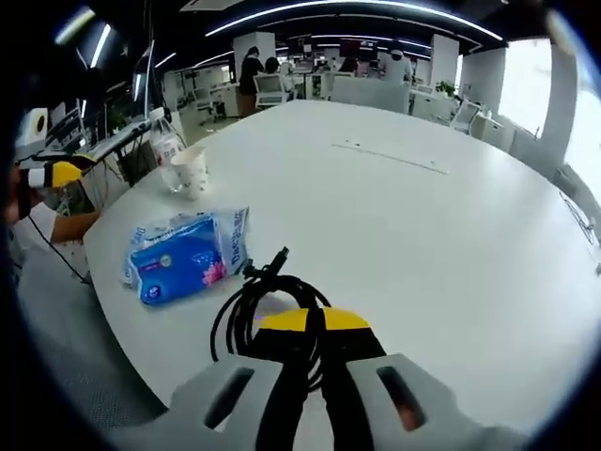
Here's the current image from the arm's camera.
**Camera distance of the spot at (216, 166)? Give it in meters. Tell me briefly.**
The camera sees the spot at (216, 166) at a depth of 0.403 meters.

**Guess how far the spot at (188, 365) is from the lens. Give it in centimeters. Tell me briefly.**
The spot at (188, 365) appears at a camera distance of 12.6 centimeters.

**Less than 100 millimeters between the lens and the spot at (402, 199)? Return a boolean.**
false

